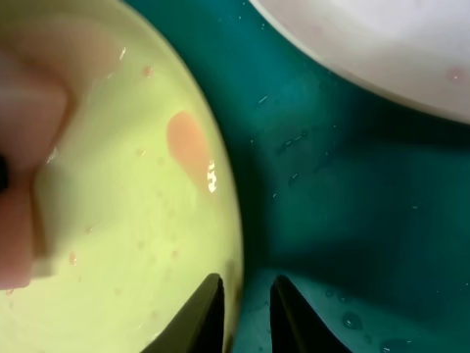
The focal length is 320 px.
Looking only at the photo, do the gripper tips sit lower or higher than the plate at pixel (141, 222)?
lower
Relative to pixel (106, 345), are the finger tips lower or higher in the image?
higher
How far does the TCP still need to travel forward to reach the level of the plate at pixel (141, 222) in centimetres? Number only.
2.9
